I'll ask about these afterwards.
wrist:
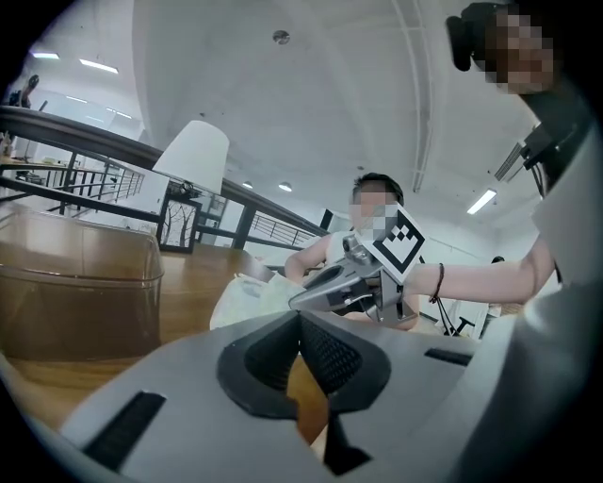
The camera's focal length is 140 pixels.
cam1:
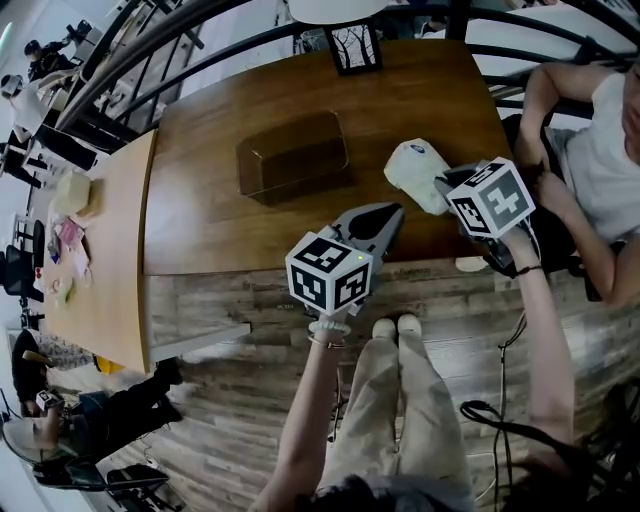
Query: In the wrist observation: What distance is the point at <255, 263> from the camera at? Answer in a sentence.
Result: It's 0.54 m away.
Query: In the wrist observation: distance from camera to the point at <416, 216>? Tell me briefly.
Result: 3.69 m, roughly.
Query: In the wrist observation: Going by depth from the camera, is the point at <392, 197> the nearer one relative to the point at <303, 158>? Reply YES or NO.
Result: YES
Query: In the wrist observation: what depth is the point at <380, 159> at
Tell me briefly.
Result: Approximately 3.05 m.
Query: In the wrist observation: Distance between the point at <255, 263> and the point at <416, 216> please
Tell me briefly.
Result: Approximately 5.02 m.
